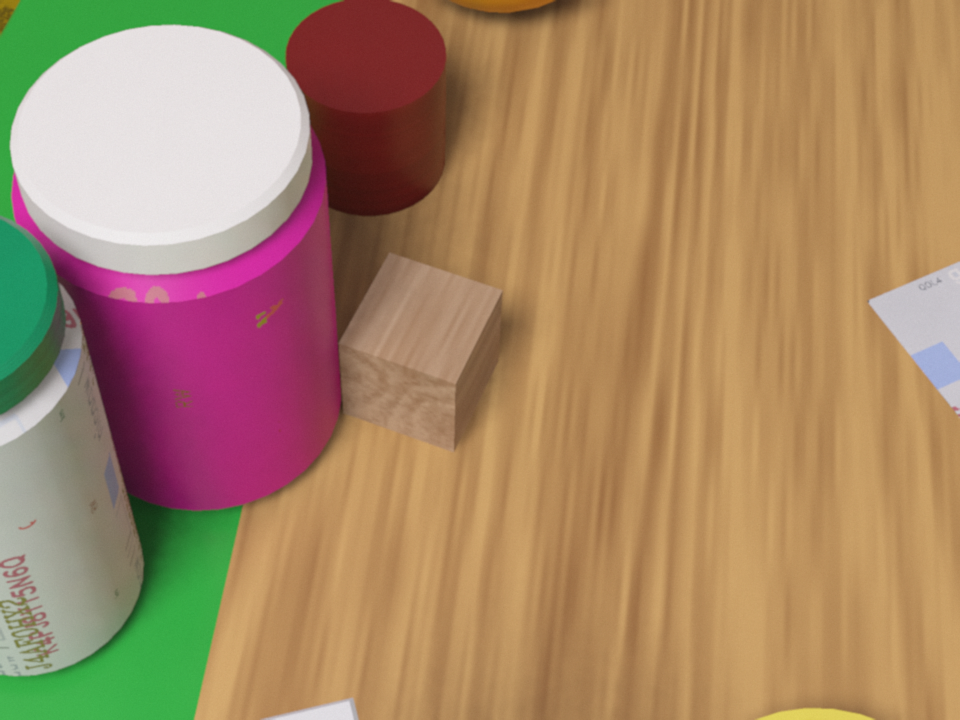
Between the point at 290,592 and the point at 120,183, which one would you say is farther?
the point at 290,592

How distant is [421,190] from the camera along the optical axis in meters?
0.574

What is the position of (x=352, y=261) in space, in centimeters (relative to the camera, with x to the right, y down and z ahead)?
(-4.1, -3.1, 56.3)

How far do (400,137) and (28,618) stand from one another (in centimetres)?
19.0

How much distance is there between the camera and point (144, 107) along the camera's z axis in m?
0.432

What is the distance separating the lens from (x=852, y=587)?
499mm

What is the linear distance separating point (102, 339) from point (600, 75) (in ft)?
0.787

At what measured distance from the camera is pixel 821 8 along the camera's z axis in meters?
0.635

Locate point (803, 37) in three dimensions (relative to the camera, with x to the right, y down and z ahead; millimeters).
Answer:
(115, -115, 627)

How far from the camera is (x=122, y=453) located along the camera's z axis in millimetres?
486

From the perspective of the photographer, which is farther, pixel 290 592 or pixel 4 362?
pixel 290 592

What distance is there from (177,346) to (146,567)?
0.089m

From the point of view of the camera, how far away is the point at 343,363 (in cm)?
50.7

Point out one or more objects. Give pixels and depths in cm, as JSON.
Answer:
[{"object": "block", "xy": [420, 351], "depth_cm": 49.9}, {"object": "jar", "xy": [189, 256], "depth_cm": 41.5}]

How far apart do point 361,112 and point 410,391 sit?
9.0 centimetres

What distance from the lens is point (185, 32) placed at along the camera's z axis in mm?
447

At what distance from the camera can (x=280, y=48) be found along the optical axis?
24.32 inches

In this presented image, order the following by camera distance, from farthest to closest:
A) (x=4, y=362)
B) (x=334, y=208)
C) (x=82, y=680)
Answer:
(x=334, y=208) > (x=82, y=680) > (x=4, y=362)
